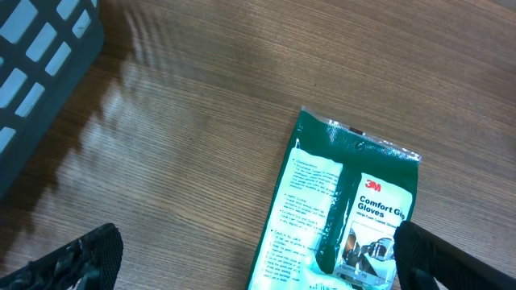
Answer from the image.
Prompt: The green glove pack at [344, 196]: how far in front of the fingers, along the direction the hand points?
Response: 0.124 m

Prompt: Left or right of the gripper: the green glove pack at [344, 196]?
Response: Right

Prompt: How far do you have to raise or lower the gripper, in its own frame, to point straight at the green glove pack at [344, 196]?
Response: Down by 0.076 m

